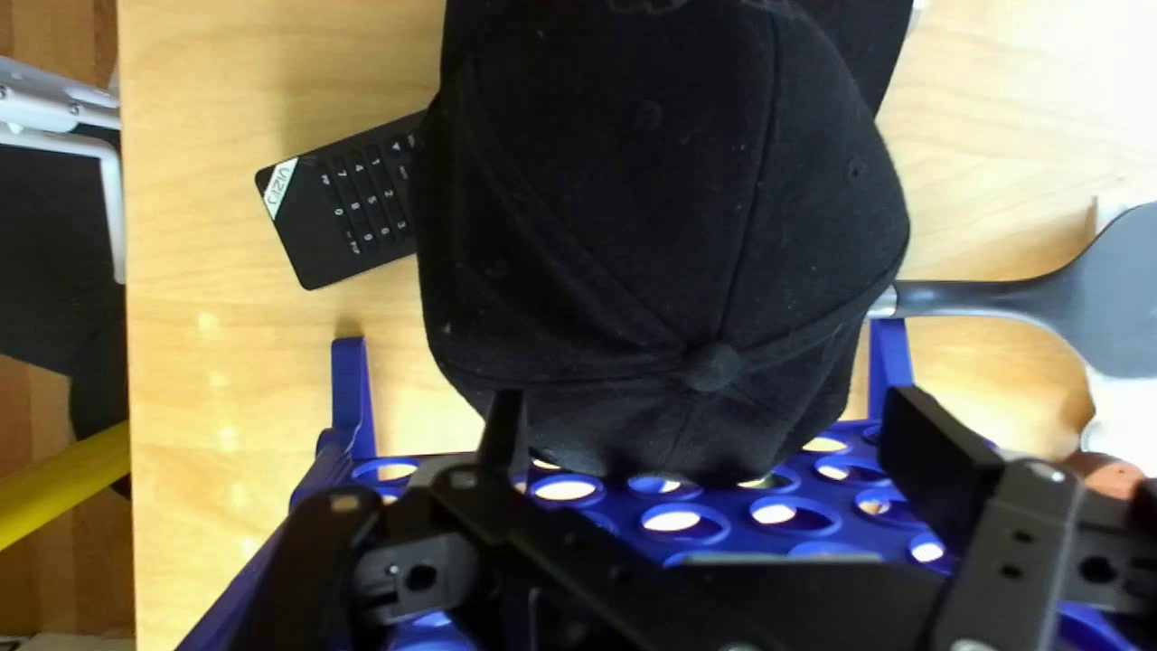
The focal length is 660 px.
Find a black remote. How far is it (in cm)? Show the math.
Location: (348, 212)
Endpoints: (338, 142), (383, 264)
Apparent size = sqrt((383 - 338)^2 + (264 - 142)^2) = 130 px
Real size: about 5.4 cm
Depth = focal length * real size / apparent size = 660 * 5.4 / 130 = 27.4 cm
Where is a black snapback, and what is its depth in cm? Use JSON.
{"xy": [669, 199], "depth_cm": 18.1}
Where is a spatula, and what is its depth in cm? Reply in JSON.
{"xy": [1113, 285], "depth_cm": 29.7}
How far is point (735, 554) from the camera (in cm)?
19.2
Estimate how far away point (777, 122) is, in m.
0.183
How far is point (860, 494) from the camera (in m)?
0.223
